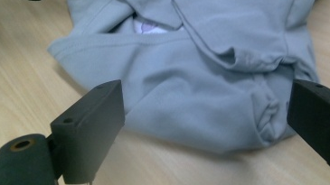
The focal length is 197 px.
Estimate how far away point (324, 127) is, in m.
0.073
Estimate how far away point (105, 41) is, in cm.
17.3
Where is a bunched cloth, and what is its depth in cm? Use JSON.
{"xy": [209, 85], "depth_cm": 14.8}
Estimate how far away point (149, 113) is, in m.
0.136
